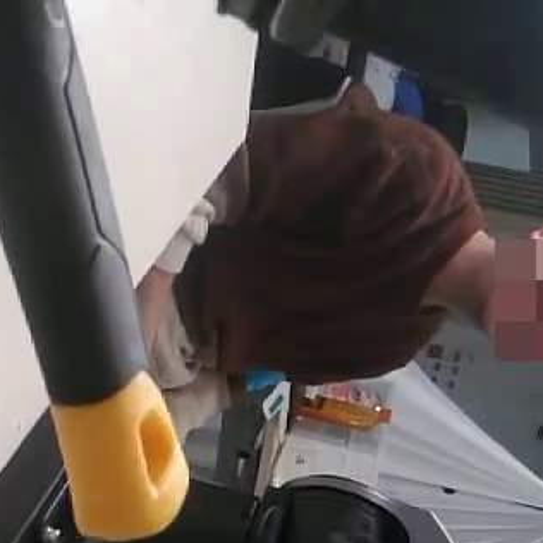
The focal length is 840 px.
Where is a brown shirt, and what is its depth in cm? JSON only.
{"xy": [353, 201], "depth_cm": 98.9}
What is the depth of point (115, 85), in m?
0.40
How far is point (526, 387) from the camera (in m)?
4.59
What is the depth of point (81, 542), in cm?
11.4
